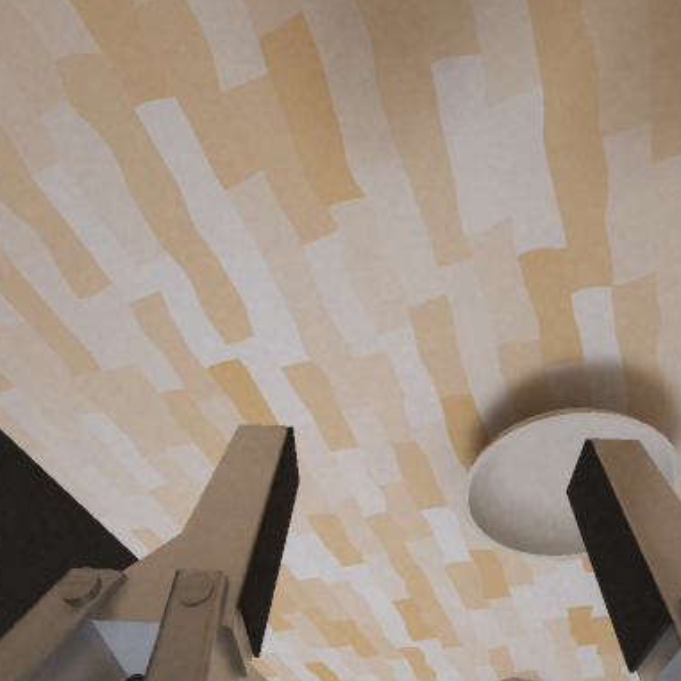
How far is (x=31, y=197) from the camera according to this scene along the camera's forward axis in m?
0.186

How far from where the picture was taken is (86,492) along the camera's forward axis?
0.265 m

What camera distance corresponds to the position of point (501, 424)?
0.686 ft

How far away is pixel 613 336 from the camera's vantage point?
0.595 ft

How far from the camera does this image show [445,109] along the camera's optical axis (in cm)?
15.3

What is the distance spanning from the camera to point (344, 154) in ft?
0.538

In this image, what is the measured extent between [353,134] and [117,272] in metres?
0.103

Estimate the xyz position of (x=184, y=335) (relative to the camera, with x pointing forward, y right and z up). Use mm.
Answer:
(207, -62, 1)

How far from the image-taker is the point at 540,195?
0.528 feet

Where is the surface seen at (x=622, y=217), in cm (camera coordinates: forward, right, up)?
(16.0, 9.6, 4.1)

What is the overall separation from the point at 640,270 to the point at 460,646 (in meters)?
0.278

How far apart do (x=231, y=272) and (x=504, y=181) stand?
0.102m

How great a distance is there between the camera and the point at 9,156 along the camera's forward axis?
0.591ft

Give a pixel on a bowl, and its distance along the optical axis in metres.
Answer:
(538, 478), 0.217 metres

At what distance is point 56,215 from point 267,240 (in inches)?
2.93
